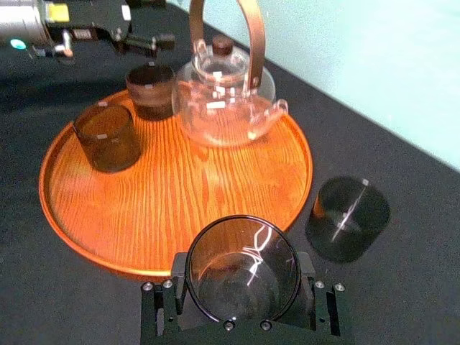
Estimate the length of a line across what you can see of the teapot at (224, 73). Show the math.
True size ≈ 12.4 cm
Edges: (177, 73), (269, 73)
Size in pixels = 269 − 177 = 92 px
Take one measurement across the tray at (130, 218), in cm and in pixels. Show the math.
True size ≈ 30.7 cm
Edges: (41, 170), (301, 209)
Size in pixels = √((301 − 41)² + (209 − 170)²) = 263 px
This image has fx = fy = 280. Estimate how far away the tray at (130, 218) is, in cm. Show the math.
Depth = focal length × true size / size in pixels = 280 × 30.7 / 263 = 32.7 cm
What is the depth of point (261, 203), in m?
0.327
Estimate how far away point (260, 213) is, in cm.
31.7
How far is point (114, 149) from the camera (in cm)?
32.4
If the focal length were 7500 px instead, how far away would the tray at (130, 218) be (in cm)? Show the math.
Depth = focal length × true size / size in pixels = 7500 × 30.7 / 263 = 875.5 cm
